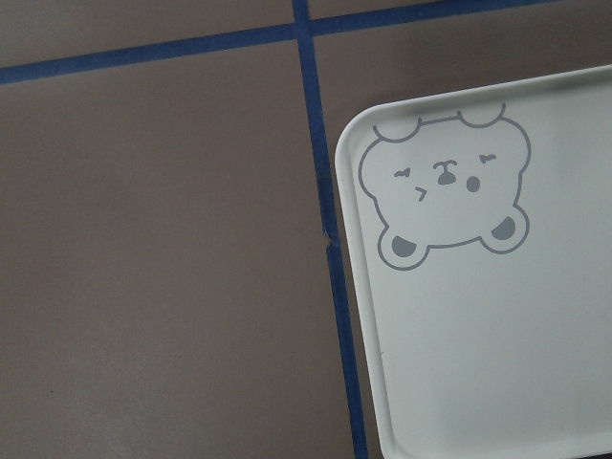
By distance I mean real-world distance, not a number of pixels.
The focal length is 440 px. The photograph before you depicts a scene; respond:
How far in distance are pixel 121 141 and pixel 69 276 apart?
10.1 cm

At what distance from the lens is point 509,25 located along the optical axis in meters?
0.279

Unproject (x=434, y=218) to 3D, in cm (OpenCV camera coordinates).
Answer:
(8.5, -0.9, 29.6)

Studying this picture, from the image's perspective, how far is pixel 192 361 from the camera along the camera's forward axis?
0.315 meters

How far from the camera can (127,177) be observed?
294 mm

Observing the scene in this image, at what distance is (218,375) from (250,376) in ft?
0.074

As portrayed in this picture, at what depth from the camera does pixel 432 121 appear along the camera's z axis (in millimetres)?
287

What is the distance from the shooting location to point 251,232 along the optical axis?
300 mm

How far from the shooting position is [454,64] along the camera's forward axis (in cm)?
28.3

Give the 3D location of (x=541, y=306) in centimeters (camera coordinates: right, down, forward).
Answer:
(16.1, 5.1, 30.5)

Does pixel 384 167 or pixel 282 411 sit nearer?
pixel 384 167

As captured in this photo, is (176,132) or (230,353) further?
(230,353)

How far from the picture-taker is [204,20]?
10.95 inches

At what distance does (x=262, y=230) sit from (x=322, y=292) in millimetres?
59

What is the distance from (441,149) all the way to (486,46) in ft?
0.228

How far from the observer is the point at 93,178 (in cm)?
29.4

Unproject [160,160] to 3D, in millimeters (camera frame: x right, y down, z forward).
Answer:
(-96, -47, 292)

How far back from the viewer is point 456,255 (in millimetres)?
300

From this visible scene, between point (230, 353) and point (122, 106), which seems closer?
point (122, 106)

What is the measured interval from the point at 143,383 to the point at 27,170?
0.545 feet

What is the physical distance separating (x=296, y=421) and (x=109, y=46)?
28.4cm
